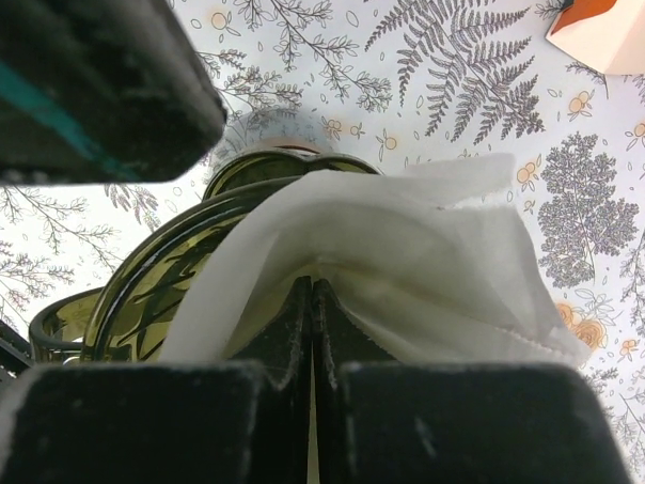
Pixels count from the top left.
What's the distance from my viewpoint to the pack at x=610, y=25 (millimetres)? Roughly 281 millimetres
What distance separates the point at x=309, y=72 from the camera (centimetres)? Roughly 27 centimetres
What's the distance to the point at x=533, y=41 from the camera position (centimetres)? Roughly 28 centimetres
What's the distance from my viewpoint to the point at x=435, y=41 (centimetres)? Roughly 27 centimetres
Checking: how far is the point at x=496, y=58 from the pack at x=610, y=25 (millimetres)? Roughly 80 millimetres
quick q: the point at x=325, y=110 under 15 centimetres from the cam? No
